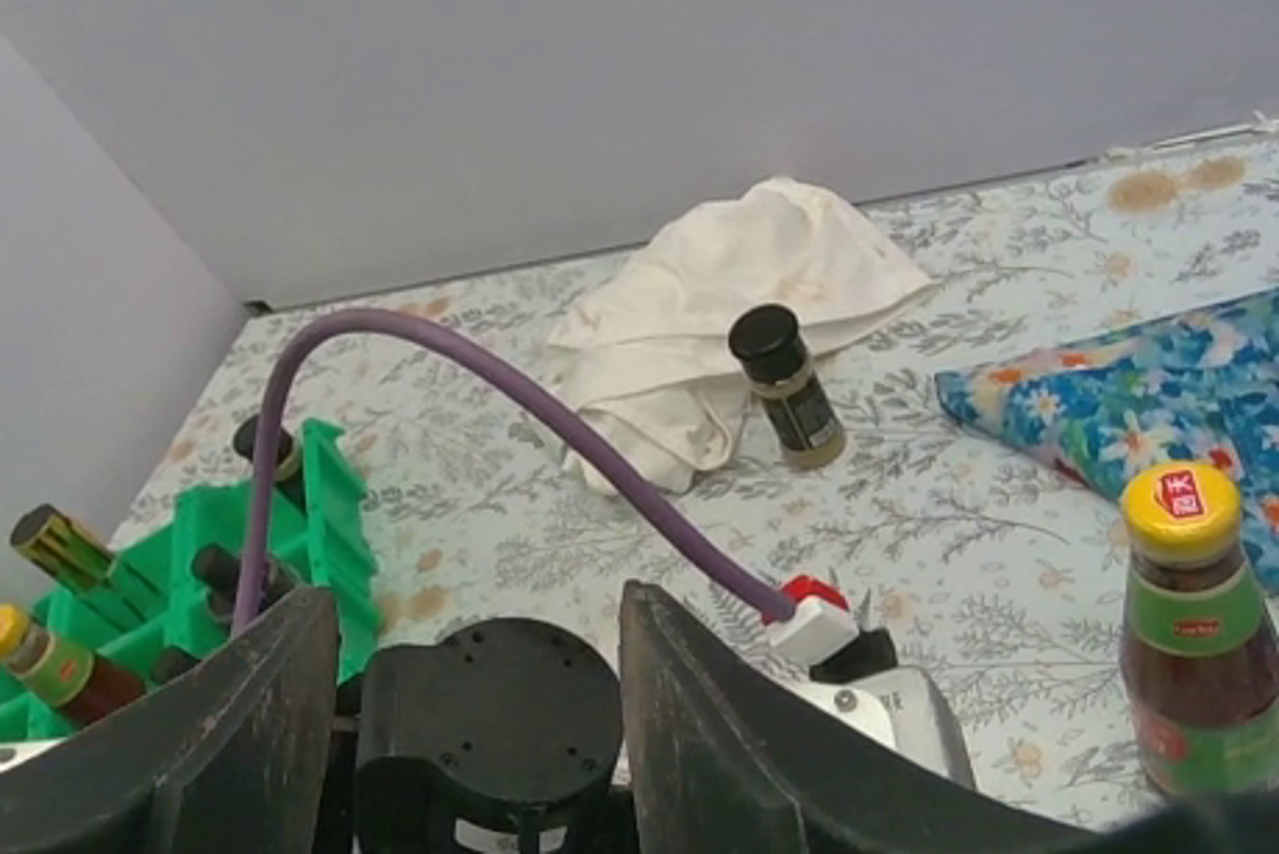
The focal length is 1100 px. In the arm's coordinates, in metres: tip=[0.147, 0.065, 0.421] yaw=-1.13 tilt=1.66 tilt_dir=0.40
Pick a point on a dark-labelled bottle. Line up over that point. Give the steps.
Dark-labelled bottle: pixel (1202, 666)
Going straight down, the gripper lands: below the image
Gap right in the image ≈ 0.125 m
Gap up in the image ≈ 0.131 m
Image right, in the arm's axes = (cos(yaw), sin(yaw)) = (cos(-1.13), sin(-1.13)) = (0.427, -0.904)
Image up, in the arm's axes = (-sin(yaw), cos(yaw)) = (0.904, 0.427)
Move = gap right × image right + gap up × image up = 0.125 × (0.427, -0.904) + 0.131 × (0.904, 0.427) = (0.172, -0.057) m
New position = tip + move = (0.147, 0.065) + (0.172, -0.057) = (0.319, 0.008) m
Distance to move = √(0.172² + (-0.057)²) = 0.181 m
Lined up already (within 0.02 m)? 0.181 ≥ 0.02, so no
